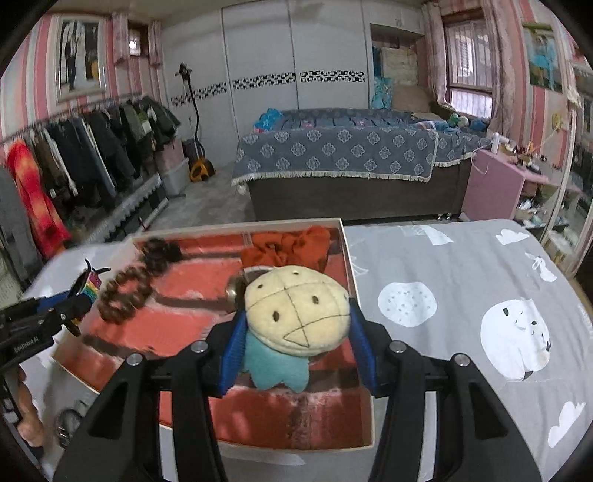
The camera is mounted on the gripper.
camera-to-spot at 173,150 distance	2.35 meters.
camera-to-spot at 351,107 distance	2.77 meters.
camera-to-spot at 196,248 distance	0.30 meters.
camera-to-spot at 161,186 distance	2.17 meters.
